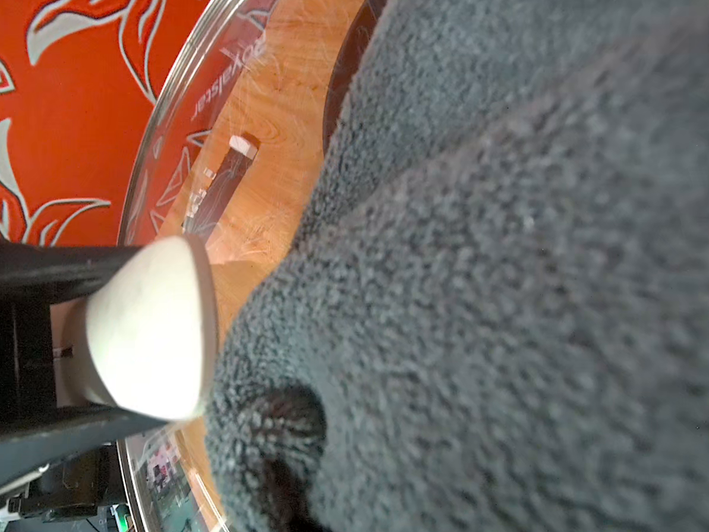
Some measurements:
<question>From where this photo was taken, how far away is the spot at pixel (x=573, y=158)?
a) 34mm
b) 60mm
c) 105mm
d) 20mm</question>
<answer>b)</answer>
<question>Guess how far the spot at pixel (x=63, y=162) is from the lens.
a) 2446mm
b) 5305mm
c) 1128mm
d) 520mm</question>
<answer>d)</answer>
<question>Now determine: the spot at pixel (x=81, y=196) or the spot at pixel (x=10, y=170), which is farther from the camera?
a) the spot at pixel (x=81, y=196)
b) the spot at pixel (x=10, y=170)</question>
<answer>a)</answer>
